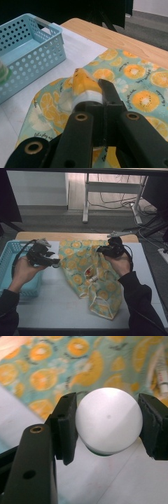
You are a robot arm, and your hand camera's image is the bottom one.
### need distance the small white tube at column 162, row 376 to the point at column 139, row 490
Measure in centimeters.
20.6 cm

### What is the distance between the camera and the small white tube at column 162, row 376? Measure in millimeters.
274 mm

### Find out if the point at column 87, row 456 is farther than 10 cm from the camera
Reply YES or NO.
YES

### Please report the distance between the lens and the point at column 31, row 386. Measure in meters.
0.294 m

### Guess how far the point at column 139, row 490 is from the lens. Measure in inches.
8.7 in

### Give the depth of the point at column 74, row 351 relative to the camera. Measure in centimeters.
32.5 cm

